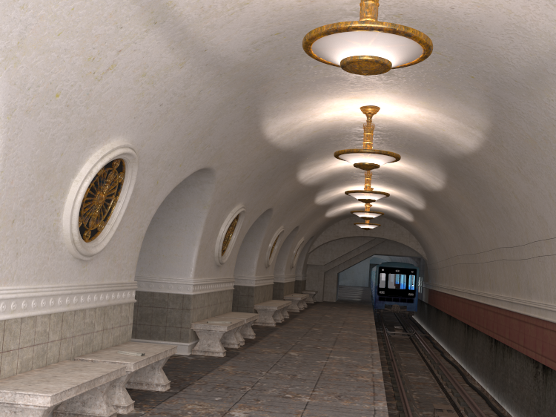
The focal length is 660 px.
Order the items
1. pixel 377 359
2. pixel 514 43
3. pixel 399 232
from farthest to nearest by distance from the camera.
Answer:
pixel 399 232
pixel 377 359
pixel 514 43

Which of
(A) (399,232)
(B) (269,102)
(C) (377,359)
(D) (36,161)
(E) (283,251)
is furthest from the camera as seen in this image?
(A) (399,232)

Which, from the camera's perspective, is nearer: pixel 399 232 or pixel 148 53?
pixel 148 53

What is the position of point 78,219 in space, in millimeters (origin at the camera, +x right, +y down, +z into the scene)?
(-1816, 99, 6033)

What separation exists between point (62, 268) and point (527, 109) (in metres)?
5.16

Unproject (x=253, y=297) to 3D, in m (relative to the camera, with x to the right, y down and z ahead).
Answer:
(-0.61, 2.27, 16.65)

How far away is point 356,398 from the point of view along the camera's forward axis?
25.8ft

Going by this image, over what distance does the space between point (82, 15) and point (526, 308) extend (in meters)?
9.16

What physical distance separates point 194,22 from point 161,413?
374cm

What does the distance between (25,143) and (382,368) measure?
46.6 ft

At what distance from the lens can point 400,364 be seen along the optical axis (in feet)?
62.4

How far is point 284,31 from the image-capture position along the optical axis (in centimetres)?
657

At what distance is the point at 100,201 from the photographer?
6494mm

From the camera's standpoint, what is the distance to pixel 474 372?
1657cm

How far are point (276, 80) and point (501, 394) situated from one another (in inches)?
348

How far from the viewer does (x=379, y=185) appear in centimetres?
1875

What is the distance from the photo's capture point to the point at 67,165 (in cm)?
571

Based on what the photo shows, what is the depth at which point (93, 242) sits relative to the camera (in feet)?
21.7

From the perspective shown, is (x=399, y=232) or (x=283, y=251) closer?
(x=283, y=251)

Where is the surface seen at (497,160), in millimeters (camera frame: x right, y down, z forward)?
(3261, -709, 9683)

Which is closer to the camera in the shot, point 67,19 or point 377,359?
point 67,19

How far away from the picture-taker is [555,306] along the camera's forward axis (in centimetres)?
945

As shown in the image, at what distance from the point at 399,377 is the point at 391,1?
10.6 metres
